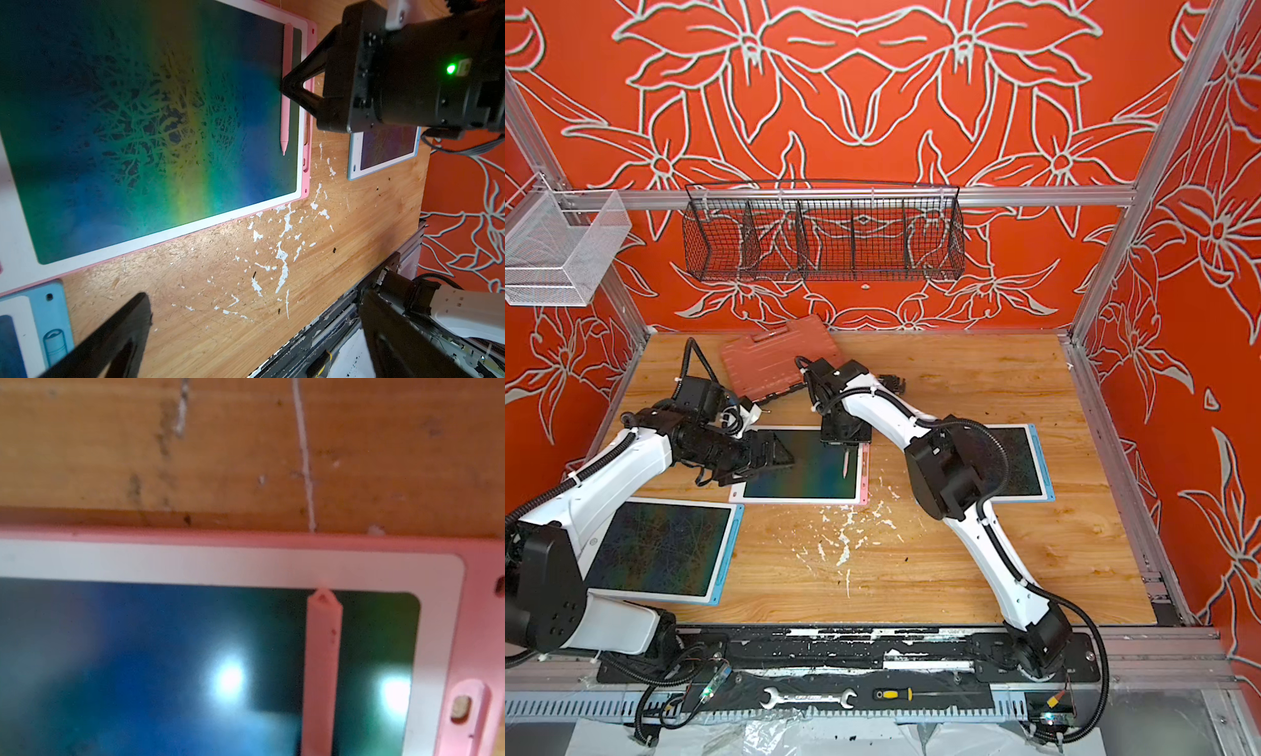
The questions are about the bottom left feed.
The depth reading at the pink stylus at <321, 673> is 8.2 centimetres.
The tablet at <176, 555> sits 8.2 centimetres from the camera.
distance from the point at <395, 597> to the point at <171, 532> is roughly 5.3 centimetres
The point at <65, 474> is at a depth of 8.9 centimetres.
